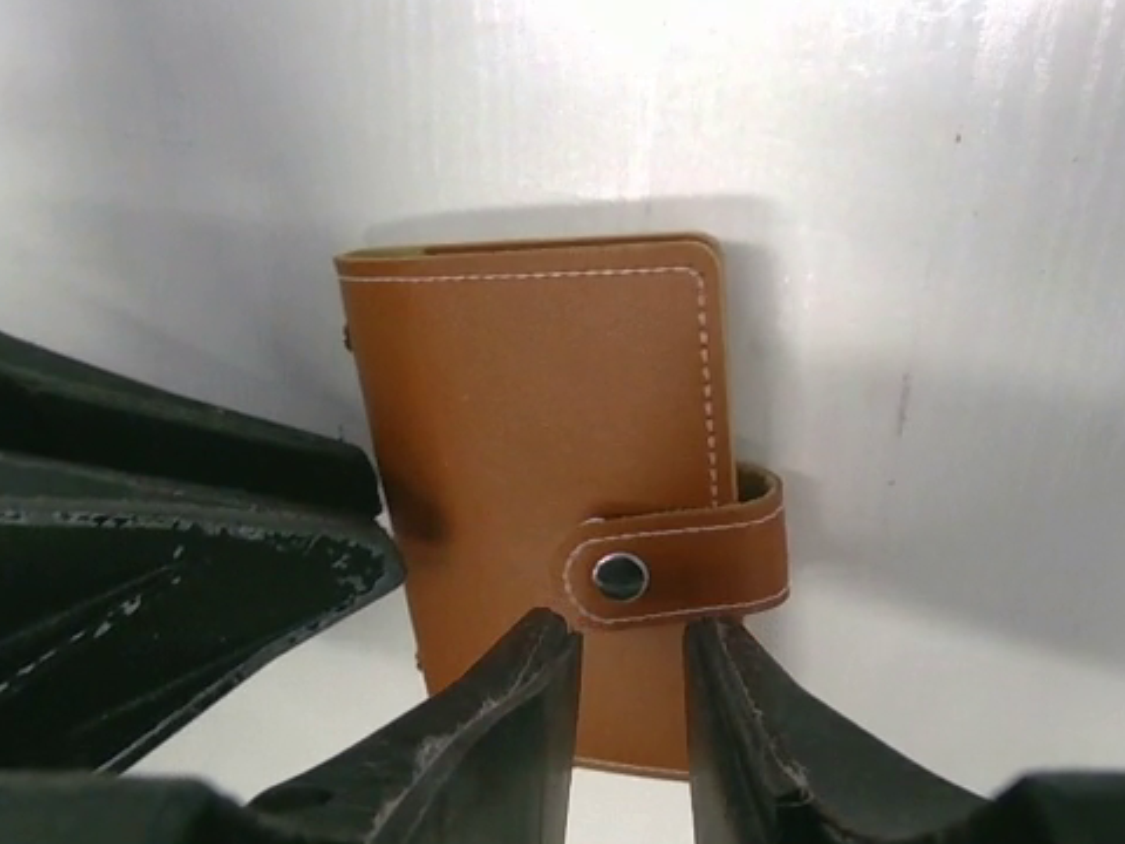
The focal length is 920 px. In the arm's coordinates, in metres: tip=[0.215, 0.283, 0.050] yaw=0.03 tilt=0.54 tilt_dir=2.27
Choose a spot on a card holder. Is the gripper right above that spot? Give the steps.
Card holder: at (544, 388)
Going straight down, the gripper lands at: (678, 572)
Gap right in the image ~ -0.027 m
Gap up in the image ~ 0.031 m
Image right, in the arm's axes = (cos(yaw), sin(yaw)) = (cos(0.03), sin(0.03)) = (1.000, 0.030)
Image up, in the arm's axes = (-sin(yaw), cos(yaw)) = (-0.030, 1.000)
Move = gap right * image right + gap up * image up = -0.027 * (1.000, 0.030) + 0.031 * (-0.030, 1.000) = (-0.028, 0.030) m
New position = tip + move = (0.215, 0.283) + (-0.028, 0.030) = (0.187, 0.313) m
Distance to move = sqrt((-0.028)**2 + 0.030**2) = 0.041 m
Lined up (within 0.02 m)? 0.041 >= 0.02, so no
